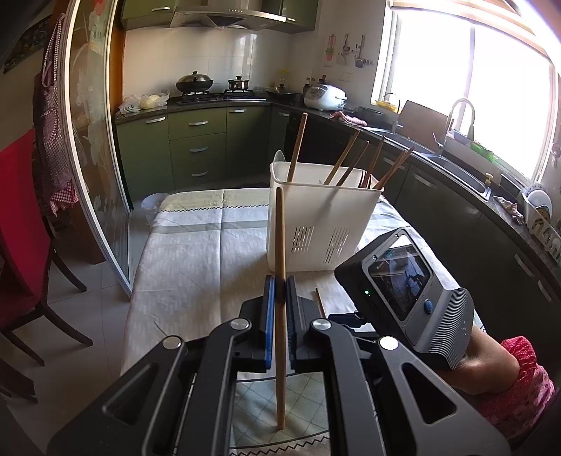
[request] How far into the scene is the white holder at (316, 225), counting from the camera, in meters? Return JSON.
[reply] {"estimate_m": 0.278}
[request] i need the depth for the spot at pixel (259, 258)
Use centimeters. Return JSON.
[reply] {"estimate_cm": 35.8}
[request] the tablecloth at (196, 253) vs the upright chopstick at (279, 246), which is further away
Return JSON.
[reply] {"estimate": "tablecloth"}
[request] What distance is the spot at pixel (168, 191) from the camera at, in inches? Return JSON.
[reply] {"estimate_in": 64.8}
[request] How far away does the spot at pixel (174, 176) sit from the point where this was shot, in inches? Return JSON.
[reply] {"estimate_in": 63.1}
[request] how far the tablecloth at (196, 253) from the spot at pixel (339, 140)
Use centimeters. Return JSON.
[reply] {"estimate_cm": 110.9}
